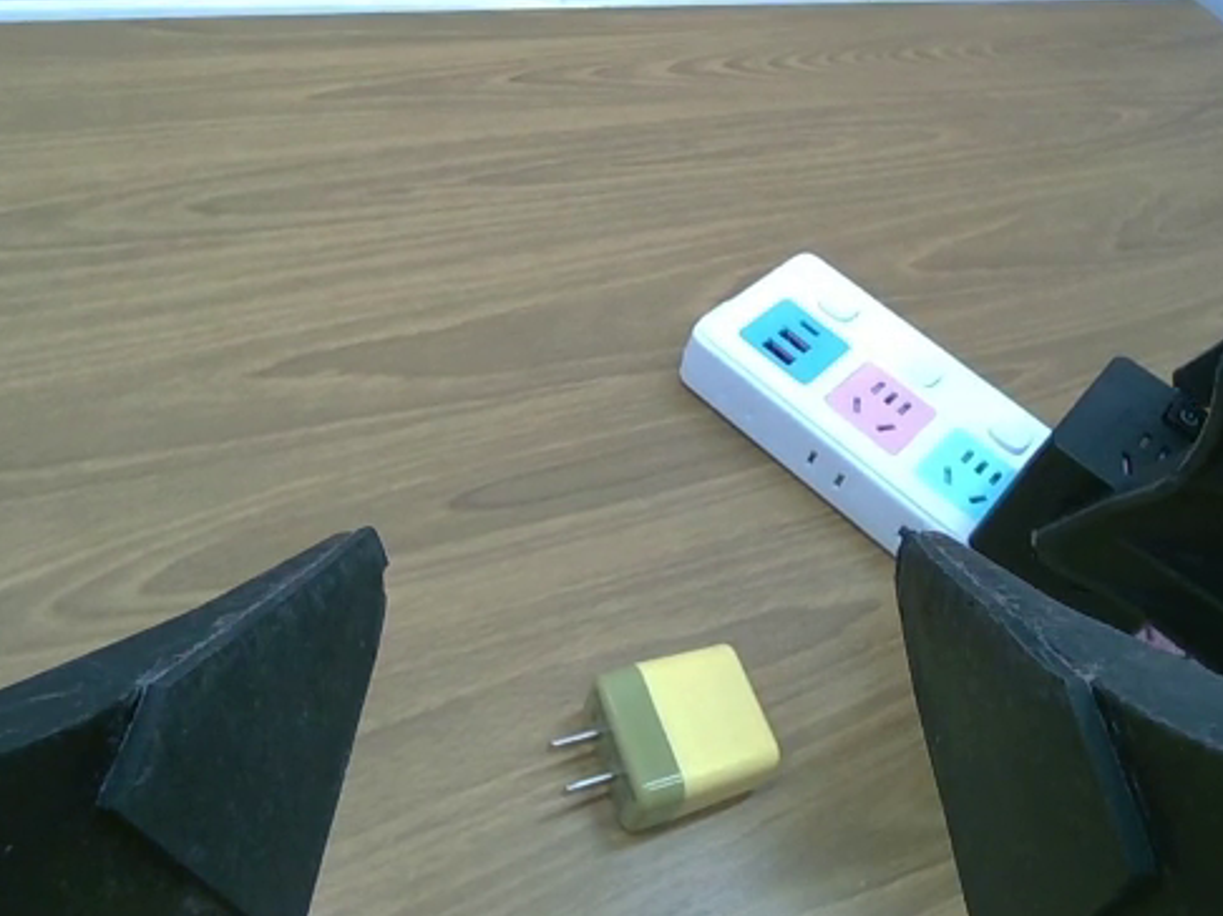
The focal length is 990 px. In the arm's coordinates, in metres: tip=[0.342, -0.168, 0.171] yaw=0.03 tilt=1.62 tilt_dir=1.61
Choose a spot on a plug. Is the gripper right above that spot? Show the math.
Plug: at (680, 731)
Where the gripper would land: (537, 888)
Error right in the image: about 0.034 m
Error up in the image: about 0.036 m
Image right, in the arm's axes = (cos(yaw), sin(yaw)) = (cos(0.03), sin(0.03)) = (1.000, 0.030)
Image up, in the arm's axes = (-sin(yaw), cos(yaw)) = (-0.030, 1.000)
Move = error right * image right + error up * image up = 0.034 * (1.000, 0.030) + 0.036 * (-0.030, 1.000) = (0.033, 0.037) m
Target = tip + move = (0.342, -0.168) + (0.033, 0.037) = (0.375, -0.131) m
Length of the move = sqrt(0.033^2 + 0.037^2) = 0.050 m
Lined up (within 0.02 m)? 0.050 >= 0.02, so no
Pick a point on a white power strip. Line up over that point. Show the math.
White power strip: at (859, 403)
Where the gripper would land: (537, 888)
Error right in the image: about 0.099 m
Error up in the image: about 0.166 m
Image right, in the arm's axes = (cos(yaw), sin(yaw)) = (cos(0.03), sin(0.03)) = (1.000, 0.030)
Image up, in the arm's axes = (-sin(yaw), cos(yaw)) = (-0.030, 1.000)
Move = error right * image right + error up * image up = 0.099 * (1.000, 0.030) + 0.166 * (-0.030, 1.000) = (0.094, 0.169) m
Target = tip + move = (0.342, -0.168) + (0.094, 0.169) = (0.436, 0.001) m
Length of the move = sqrt(0.094^2 + 0.169^2) = 0.193 m
Lined up before the move (within 0.02 m)? 0.193 >= 0.02, so no
